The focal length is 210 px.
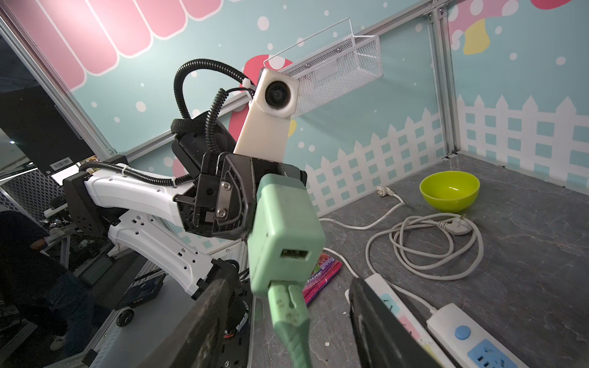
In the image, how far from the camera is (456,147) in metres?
0.697

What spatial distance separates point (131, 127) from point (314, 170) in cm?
57.3

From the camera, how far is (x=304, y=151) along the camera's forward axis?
679mm

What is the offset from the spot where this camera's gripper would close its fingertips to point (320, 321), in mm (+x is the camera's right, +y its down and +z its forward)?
(61, 212, 311)

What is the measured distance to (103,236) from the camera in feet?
1.179

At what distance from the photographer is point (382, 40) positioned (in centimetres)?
58.7

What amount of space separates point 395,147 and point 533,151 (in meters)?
0.310

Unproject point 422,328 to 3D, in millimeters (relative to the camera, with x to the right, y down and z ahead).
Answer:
(197, 208, 305)

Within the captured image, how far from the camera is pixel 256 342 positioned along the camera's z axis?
16.74 inches

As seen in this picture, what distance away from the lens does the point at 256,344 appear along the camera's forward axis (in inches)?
16.65

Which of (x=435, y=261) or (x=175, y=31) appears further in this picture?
(x=175, y=31)

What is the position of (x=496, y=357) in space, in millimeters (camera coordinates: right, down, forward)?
(254, 206, 253)

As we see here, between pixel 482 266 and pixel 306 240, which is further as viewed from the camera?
pixel 482 266

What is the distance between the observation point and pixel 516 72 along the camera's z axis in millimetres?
460

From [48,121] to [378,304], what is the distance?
0.970 metres

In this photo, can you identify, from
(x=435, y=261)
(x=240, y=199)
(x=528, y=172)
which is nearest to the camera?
(x=240, y=199)

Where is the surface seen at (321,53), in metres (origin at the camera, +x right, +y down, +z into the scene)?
(0.087, -0.314, 0.557)

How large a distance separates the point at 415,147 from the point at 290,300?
779mm

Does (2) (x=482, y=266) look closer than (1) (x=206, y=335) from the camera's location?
No

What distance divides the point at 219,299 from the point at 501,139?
775 millimetres

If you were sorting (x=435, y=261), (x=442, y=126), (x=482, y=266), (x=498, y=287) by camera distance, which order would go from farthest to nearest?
(x=442, y=126)
(x=435, y=261)
(x=482, y=266)
(x=498, y=287)

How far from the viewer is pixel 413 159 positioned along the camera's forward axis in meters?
0.730

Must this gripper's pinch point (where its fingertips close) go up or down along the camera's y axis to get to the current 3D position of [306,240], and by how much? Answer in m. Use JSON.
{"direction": "up", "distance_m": 0.026}

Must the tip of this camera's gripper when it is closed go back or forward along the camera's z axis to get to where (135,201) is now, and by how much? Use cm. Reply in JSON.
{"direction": "forward", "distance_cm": 23.3}

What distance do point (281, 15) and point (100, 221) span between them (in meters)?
0.591

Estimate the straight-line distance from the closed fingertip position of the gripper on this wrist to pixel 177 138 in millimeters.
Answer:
208

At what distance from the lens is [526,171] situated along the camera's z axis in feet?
1.682
